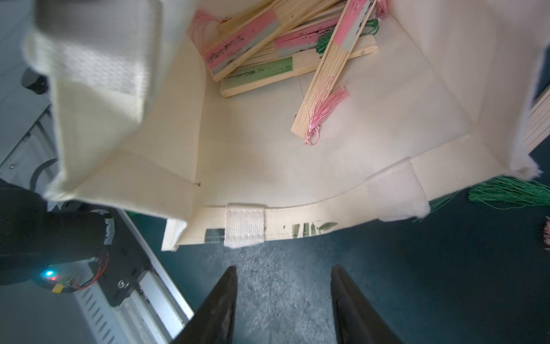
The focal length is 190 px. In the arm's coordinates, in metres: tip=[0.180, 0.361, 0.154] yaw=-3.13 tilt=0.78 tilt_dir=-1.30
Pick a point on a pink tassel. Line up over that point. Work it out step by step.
Pink tassel: pixel (381, 13)
Going straight down, the gripper lands at: (306, 251)
Offset right in the picture ≈ 0.102 m
Offset up in the picture ≈ 0.257 m
Picture right, in the arm's axes = (cos(yaw), sin(yaw)) = (cos(-3.13), sin(-3.13)) = (-1.000, -0.012)
Picture up, in the arm's axes = (-sin(yaw), cos(yaw)) = (0.012, -1.000)
Move = offset right · picture right + offset up · picture up = 0.102 · (-1.000, -0.012) + 0.257 · (0.012, -1.000) = (-0.099, -0.258) m
New position = tip + move = (0.180, 0.361) + (-0.099, -0.258) = (0.081, 0.103) m
Length of the move = √((-0.099)² + (-0.258)²) = 0.276 m
Lined up already (within 0.02 m)? 0.276 ≥ 0.02, so no
